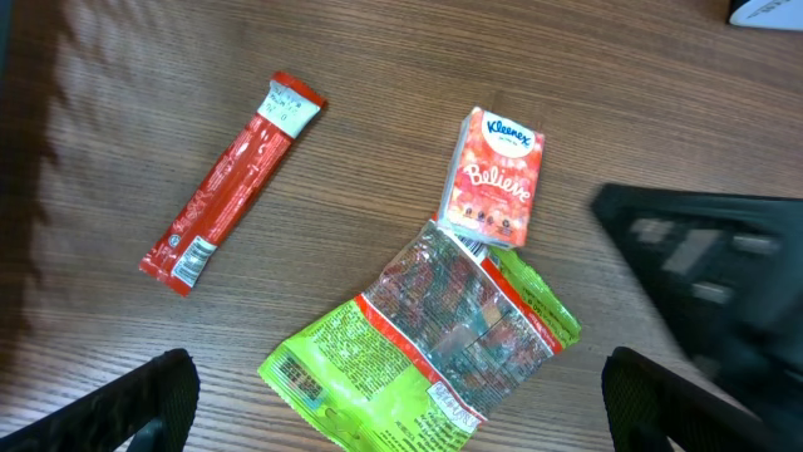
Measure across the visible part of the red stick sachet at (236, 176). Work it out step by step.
True size ~ 15.2 cm
Edges: (162, 281), (303, 83)
Size in the image = sqrt((303 - 162)**2 + (281 - 83)**2) = 243 px
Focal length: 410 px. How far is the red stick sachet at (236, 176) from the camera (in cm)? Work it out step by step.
Distance from the camera = focal length * true size / size in the image = 410 * 15.2 / 243 = 25.6 cm
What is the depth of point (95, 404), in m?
0.067
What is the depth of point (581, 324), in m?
0.297
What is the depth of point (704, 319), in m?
0.139
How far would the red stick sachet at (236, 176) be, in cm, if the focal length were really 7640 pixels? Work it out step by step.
Distance from the camera = focal length * true size / size in the image = 7640 * 15.2 / 243 = 477.9 cm
